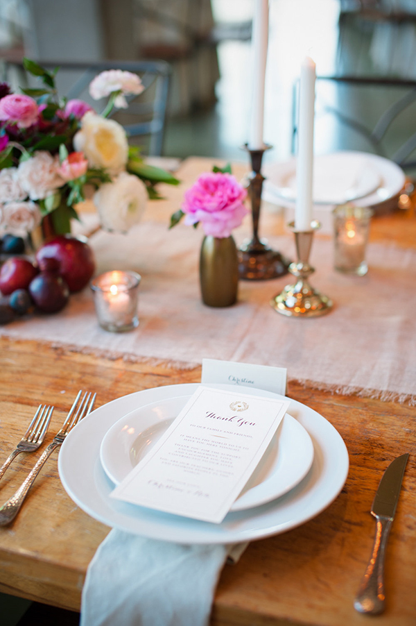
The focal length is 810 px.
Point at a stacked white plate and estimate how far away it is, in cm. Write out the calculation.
Pixel: (256, 509)
Endpoints: (58, 459), (345, 477)
Size in the image = √((345 − 58)² + (477 − 459)²) = 288 px
Actual size ≈ 26.8 cm
Distance from the camera = focal length × actual size / size in the image = 810 × 26.8 / 288 = 75.4 cm
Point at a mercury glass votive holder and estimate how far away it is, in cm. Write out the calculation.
Pixel: (351, 238)
Endpoints: (351, 205), (351, 273)
Size in the image = 273 − 205 = 68 px
Actual size ≈ 10.5 cm
Distance from the camera = focal length × actual size / size in the image = 810 × 10.5 / 68 = 125.1 cm
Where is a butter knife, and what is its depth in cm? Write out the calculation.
Pixel: (383, 529)
Endpoints: (366, 612), (398, 457)
Size in the image = √((398 − 366)² + (612 − 457)²) = 158 px
Actual size ≈ 14.4 cm
Distance from the camera = focal length × actual size / size in the image = 810 × 14.4 / 158 = 73.8 cm
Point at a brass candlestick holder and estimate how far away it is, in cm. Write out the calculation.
Pixel: (258, 248)
Endpoints: (254, 150), (261, 280)
Size in the image = √((261 − 254)² + (280 − 150)²) = 130 px
Actual size ≈ 19.8 cm
Distance from the camera = focal length × actual size / size in the image = 810 × 19.8 / 130 = 123.4 cm
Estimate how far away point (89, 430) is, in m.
0.815
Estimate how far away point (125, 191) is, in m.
1.175
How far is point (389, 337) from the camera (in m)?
1.051
